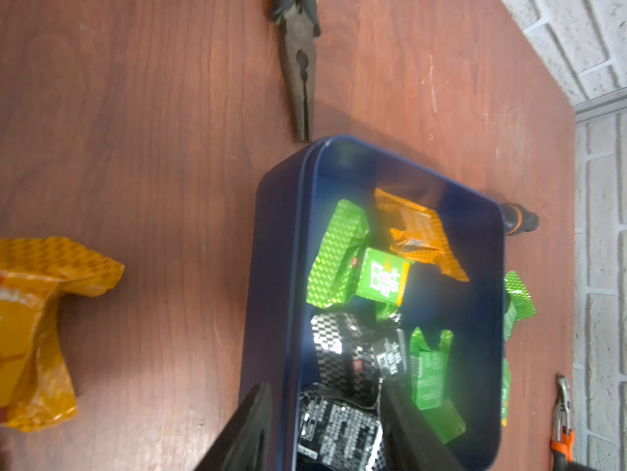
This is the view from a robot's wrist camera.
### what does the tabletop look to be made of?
Wood, or a wood-look laminate

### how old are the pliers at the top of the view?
Can't tell from a photo

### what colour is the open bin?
The bin is dark blue.

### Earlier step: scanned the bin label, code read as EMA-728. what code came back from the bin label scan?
EMA-728

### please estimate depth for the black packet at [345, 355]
16.6 cm

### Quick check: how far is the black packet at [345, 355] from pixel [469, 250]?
13.9 cm

